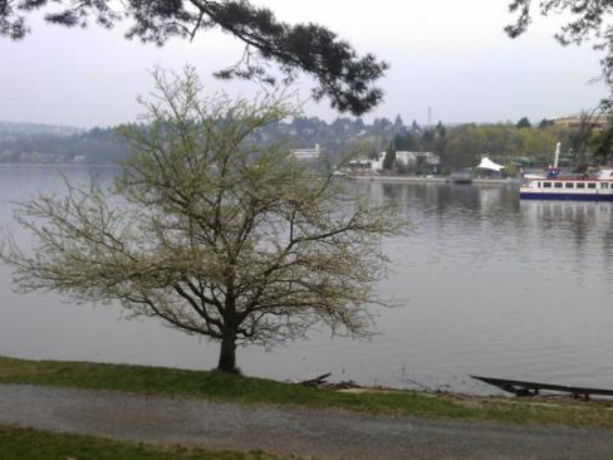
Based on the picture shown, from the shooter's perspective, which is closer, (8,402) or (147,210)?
(8,402)

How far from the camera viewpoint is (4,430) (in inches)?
384

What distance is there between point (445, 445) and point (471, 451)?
0.38 meters

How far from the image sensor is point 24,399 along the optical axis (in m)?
11.7

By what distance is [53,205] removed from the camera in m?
14.6

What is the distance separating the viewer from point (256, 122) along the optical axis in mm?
14065

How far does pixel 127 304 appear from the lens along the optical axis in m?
14.5

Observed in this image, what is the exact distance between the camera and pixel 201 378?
1290 cm

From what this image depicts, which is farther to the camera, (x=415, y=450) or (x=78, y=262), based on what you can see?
(x=78, y=262)

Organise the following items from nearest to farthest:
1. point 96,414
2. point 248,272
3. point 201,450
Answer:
point 201,450 < point 96,414 < point 248,272

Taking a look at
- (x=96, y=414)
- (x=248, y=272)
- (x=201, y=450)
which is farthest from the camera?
(x=248, y=272)

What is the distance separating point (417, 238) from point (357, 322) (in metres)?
33.3

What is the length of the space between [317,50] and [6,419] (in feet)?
22.0

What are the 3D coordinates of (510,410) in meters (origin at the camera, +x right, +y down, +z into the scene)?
(3.34, 2.95, 12.19)

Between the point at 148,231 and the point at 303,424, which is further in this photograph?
the point at 148,231

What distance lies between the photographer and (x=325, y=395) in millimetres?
12669

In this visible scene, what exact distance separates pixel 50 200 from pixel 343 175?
567 cm

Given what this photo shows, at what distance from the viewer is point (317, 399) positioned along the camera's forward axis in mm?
12257

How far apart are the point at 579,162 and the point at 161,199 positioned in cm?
741

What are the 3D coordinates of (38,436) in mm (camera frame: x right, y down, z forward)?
(-3412, 2629, 9527)

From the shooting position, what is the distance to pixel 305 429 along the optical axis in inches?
419

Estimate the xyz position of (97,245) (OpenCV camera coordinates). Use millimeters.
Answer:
(-3876, 291, 13868)

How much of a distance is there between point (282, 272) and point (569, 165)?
5.52 metres
